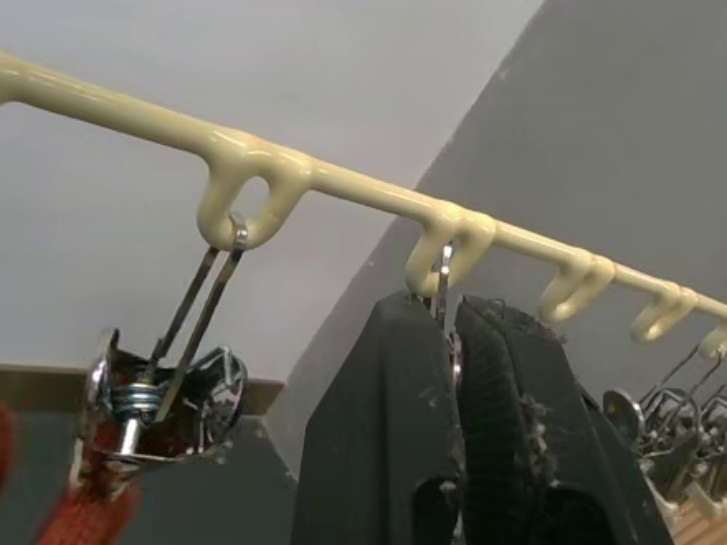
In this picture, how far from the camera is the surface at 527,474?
6.4 cm
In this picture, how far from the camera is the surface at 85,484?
15.1 cm
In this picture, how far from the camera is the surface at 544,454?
6.5 cm
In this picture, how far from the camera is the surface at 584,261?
14.8 cm
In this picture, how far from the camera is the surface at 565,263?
14.7 cm
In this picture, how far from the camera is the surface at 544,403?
7.1 cm
